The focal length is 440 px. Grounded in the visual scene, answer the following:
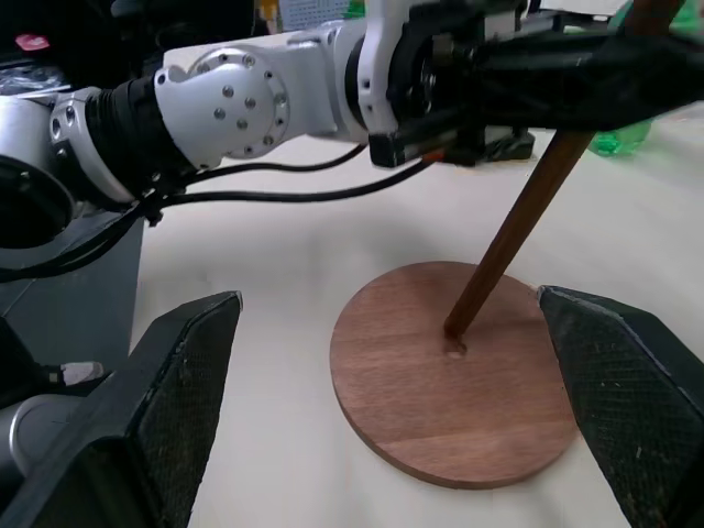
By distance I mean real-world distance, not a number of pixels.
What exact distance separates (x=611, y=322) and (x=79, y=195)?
251 millimetres

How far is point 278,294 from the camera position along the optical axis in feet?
0.924

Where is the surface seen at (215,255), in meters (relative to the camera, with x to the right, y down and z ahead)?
(-0.094, -0.006, 0.312)

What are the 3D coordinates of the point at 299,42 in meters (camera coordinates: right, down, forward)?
(-0.023, -0.111, 0.216)

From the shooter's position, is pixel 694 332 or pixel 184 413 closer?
pixel 184 413

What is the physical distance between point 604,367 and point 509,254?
105mm

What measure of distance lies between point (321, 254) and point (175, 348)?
0.778ft

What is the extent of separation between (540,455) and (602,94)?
15.7 cm

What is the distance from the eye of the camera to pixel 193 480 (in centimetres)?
7.2

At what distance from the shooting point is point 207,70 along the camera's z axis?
211mm

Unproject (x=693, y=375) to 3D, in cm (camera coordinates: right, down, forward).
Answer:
(5.1, 1.7, 6.3)

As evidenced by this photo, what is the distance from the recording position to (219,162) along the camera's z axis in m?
0.236

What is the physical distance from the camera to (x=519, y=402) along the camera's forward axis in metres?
0.213

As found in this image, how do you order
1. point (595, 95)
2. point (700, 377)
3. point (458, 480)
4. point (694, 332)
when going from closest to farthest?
point (700, 377)
point (595, 95)
point (458, 480)
point (694, 332)

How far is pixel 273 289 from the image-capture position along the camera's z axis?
0.284 m

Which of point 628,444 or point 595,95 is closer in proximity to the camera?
point 628,444

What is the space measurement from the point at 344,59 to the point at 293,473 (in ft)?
0.649

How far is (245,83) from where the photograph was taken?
208 mm

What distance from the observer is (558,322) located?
9.5 centimetres

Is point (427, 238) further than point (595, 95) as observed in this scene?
Yes

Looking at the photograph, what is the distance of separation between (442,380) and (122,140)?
0.677 ft

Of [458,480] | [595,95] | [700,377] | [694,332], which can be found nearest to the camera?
[700,377]

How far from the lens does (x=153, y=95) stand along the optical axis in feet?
0.711
